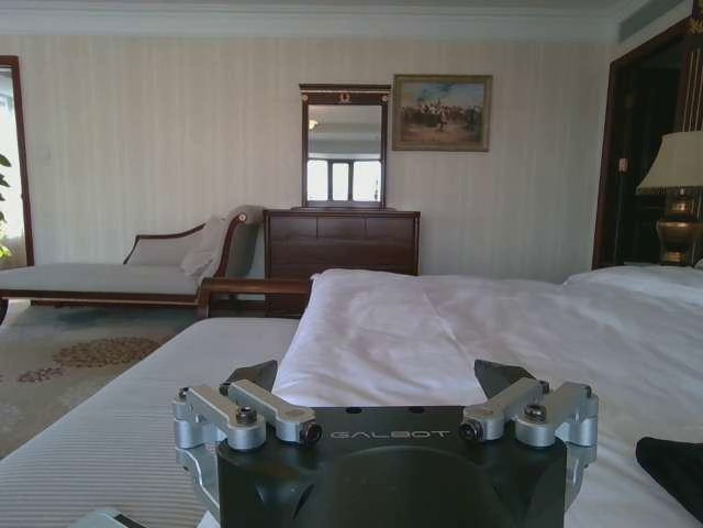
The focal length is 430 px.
The spot at (559, 90) closer than the shirt near (676, 468)? No
Between the spot at (493, 307) and the spot at (523, 266), how much farther out is the latter? A rough figure will do. 2.6 m more distance.
If you measured straight from the shirt near (676, 468) to the spot at (602, 58) with a ruler, what would you get? A rough figure will do. I get 4.0 m.
Given 8.1 m, is the spot at (181, 132) nearer the camera than that? Yes
What's the distance to the spot at (602, 58) from the camera position? A rough figure will do. Estimated at 3.5 m.
